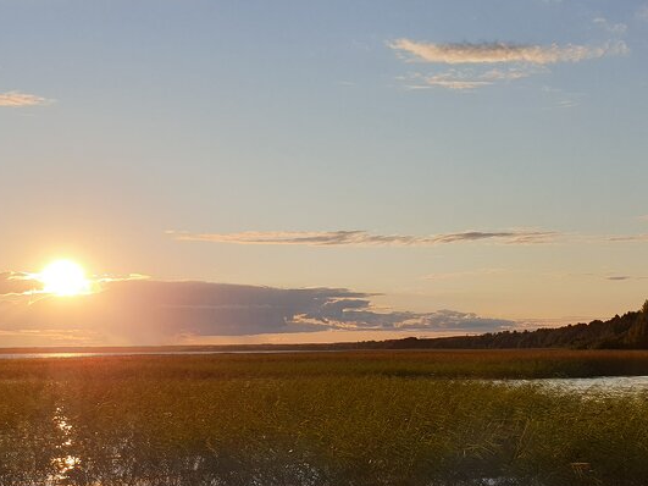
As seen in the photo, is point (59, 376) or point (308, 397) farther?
point (59, 376)

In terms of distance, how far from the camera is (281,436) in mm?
22243

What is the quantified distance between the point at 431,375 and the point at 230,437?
45.5m

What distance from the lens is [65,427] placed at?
1197 inches

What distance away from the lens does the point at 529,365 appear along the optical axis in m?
74.7

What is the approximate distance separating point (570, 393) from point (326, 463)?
1237 cm

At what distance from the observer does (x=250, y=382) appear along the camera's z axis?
43907mm

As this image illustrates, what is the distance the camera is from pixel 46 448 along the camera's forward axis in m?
25.0

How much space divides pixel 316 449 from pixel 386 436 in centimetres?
162

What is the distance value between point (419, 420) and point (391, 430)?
2.38 meters

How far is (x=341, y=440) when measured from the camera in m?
21.5

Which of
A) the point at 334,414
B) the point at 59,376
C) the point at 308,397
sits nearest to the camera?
the point at 334,414

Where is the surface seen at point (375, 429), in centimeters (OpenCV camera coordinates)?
(119, 434, 2222)

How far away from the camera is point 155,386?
4093 centimetres

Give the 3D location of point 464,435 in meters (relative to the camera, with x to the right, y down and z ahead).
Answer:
(3.25, 4.46, 22.00)

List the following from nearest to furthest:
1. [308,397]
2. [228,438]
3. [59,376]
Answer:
1. [228,438]
2. [308,397]
3. [59,376]

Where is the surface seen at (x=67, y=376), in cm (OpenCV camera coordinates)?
(-1587, 838, 6076)

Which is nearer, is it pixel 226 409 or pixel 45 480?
pixel 45 480

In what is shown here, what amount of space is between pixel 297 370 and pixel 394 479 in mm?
49508

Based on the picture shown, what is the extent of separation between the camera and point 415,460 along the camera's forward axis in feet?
65.7

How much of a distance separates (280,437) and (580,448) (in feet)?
22.3

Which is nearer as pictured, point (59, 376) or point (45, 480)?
point (45, 480)

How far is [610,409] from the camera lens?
2452cm
